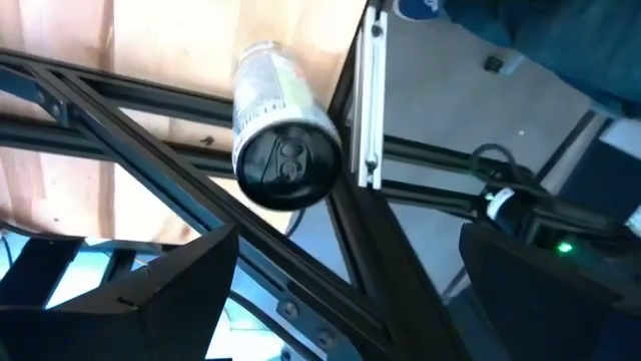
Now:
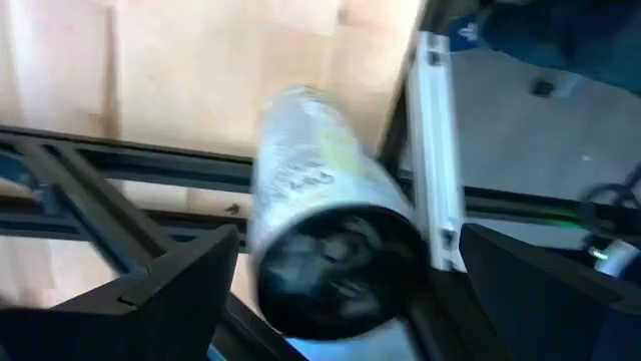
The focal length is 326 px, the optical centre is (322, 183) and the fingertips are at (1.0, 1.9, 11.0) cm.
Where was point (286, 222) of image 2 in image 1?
[258, 129]
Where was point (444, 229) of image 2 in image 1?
[369, 160]
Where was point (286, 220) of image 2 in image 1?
[258, 128]
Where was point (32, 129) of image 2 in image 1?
[33, 55]
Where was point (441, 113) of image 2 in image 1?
[376, 77]
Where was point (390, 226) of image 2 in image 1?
[322, 140]
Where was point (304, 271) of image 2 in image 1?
[267, 161]
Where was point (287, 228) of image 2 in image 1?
[259, 133]
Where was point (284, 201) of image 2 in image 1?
[258, 117]
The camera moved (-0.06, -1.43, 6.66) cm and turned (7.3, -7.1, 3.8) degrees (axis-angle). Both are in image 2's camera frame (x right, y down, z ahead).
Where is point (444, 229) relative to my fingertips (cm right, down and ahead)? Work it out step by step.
In image 1: (369, 160)
Lens distortion: small
With the camera's turn undone = (369, 160) rotated by (-7.3, 7.1, -3.8) degrees = (411, 197)
Shift in x = 411 - 444 = -33 px
Pixels from centre = 411 - 322 = 89 px
Depth = (focal length × move right - pixels from centre × move ahead) / shift = (326 × (-0.06) - 89 × 6.66) / (-33) = (-19.56 - 592.74) / (-33) = -612.3 / (-33) = 18.6 cm
Right of the camera = (x - centre x) × depth / focal length = (444 - 322) × 18.6 / 326 = 7.0 cm
Down from the camera = (y - centre y) × depth / focal length = (229 - 183) × 18.6 / 326 = 2.6 cm
Offset = (right, down, depth) - fingertips = (7.0, 2.6, 18.6) - (1.0, 1.9, 11.0) = (6.0, 0.7, 7.6) cm
Would closing now pinch that exact spot? no
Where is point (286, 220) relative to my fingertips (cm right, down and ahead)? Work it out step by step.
In image 1: (258, 128)
Lens distortion: small
With the camera's turn undone = (258, 128) rotated by (-7.3, 7.1, -3.8) degrees = (298, 174)
Shift in y = 174 - 220 = -46 px
Pixels from centre = 174 - 183 = -9 px
Depth = (focal length × move down - pixels from centre × move ahead) / shift = (326 × (-1.43) - (-9) × 6.66) / (-46) = (-466.18 - (-59.94)) / (-46) = -406.24 / (-46) = 8.8 cm
Right of the camera = (x - centre x) × depth / focal length = (286 - 322) × 8.8 / 326 = -1.0 cm
Down from the camera = (y - centre y) × depth / focal length = (220 - 183) × 8.8 / 326 = 1.0 cm
Offset = (right, down, depth) - fingertips = (-1.0, 1.0, 8.8) - (1.0, 1.9, 11.0) = (-2.0, -0.9, -2.2) cm
Would closing now pinch that exact spot? maybe
